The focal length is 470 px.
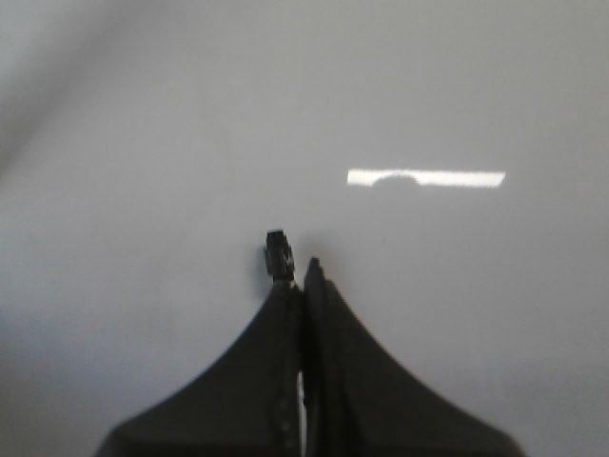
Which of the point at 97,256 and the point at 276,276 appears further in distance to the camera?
the point at 97,256

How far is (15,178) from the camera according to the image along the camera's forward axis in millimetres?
387

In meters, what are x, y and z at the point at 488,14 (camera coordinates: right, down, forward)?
(0.150, -0.157, 0.385)

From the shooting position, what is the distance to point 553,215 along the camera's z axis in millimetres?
373

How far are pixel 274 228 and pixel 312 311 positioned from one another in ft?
0.891

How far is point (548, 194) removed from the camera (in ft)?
1.227

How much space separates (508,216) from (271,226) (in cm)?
19.0

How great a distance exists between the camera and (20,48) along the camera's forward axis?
0.393 meters

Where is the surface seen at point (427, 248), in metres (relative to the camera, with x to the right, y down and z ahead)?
(0.098, 0.033, 0.375)

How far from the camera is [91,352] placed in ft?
1.248

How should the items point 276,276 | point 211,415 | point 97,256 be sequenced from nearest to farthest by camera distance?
point 211,415
point 276,276
point 97,256

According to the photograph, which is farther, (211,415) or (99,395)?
(99,395)

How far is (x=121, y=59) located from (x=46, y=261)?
17.7 cm

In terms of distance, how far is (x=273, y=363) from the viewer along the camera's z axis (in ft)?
0.265

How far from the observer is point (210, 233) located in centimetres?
37.9

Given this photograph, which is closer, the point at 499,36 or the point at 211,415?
the point at 211,415

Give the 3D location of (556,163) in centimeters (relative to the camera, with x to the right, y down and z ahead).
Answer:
(20.0, -3.5, 37.5)

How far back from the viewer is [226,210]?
0.380 metres

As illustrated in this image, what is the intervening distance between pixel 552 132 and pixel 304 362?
1.131 feet

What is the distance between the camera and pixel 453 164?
377 millimetres

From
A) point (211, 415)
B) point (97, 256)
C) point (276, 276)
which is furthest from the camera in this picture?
point (97, 256)

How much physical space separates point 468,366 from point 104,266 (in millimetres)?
303
